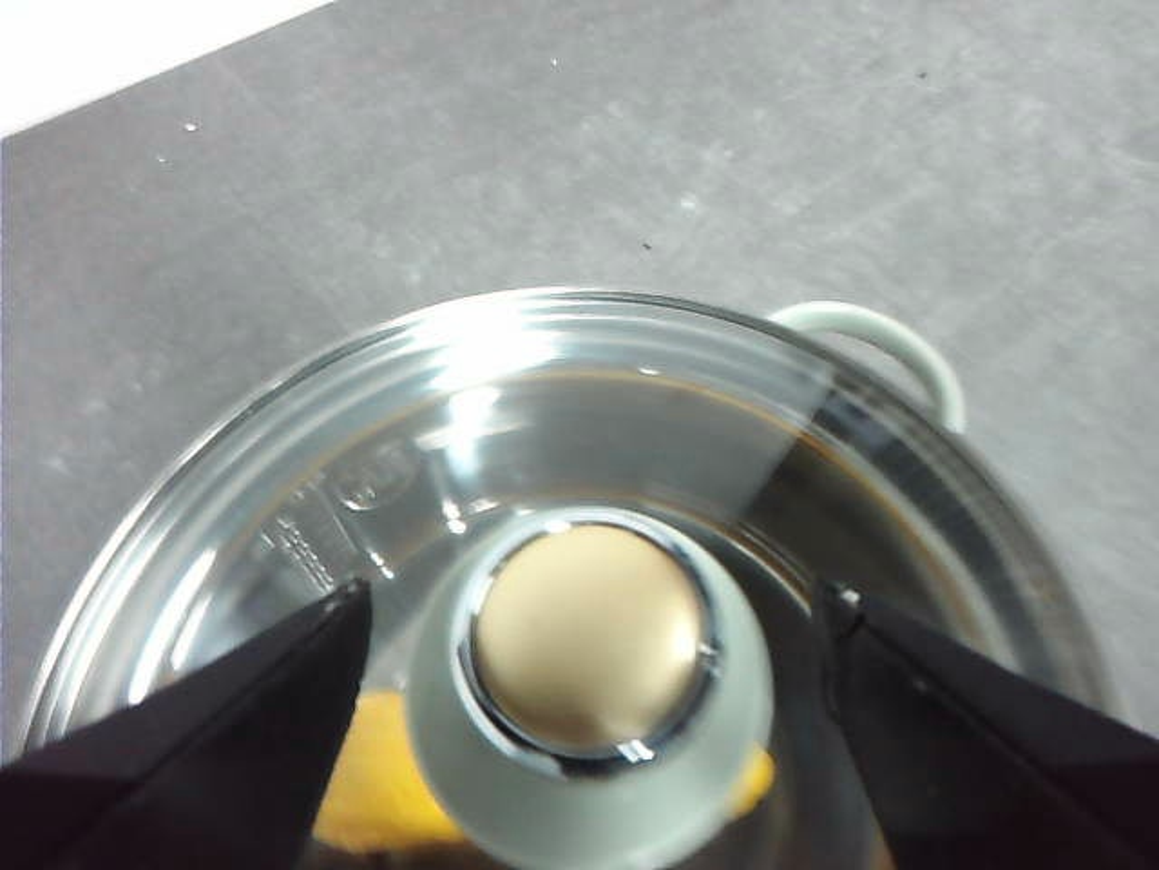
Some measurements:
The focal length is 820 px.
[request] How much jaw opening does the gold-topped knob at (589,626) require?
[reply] Just about 3.8 cm.
